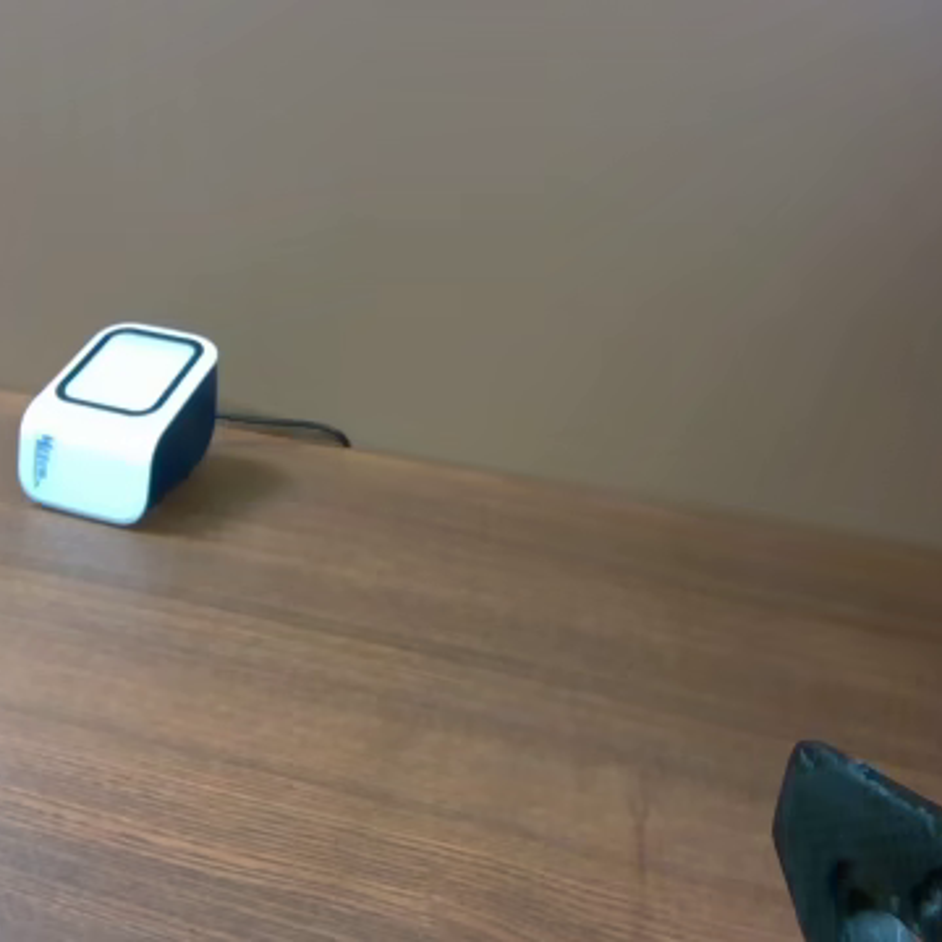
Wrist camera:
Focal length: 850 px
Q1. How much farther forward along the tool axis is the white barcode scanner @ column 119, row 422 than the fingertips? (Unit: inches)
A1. 15.3 in.

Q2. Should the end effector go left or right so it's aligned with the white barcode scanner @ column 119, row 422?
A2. Left.

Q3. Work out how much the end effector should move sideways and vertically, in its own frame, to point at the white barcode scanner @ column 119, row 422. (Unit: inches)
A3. Left by 5.8 in and down by 4.3 in.

